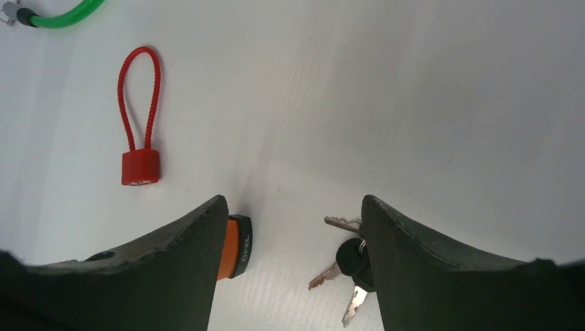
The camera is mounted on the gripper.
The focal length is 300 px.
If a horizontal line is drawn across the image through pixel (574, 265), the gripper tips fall above it.
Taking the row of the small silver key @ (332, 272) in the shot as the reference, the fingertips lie above it.
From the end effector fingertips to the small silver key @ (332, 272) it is 8.3 cm.
